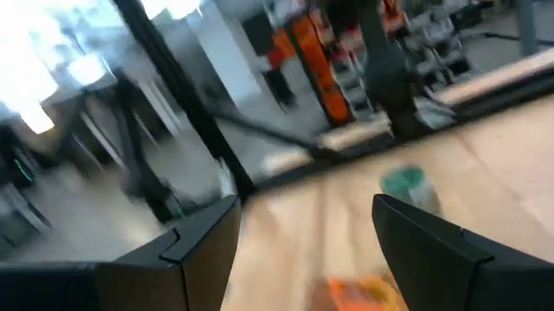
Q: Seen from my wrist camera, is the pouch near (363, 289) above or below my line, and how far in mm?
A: down: 177
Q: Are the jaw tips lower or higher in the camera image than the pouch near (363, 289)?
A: higher
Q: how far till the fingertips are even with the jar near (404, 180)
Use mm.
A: 151
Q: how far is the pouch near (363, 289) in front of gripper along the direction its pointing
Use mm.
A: 129
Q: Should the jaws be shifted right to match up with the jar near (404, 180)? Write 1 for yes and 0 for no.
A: 1
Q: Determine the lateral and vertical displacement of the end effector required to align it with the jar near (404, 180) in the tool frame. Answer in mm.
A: right: 112 and down: 62
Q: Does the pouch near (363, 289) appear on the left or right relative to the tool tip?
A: right
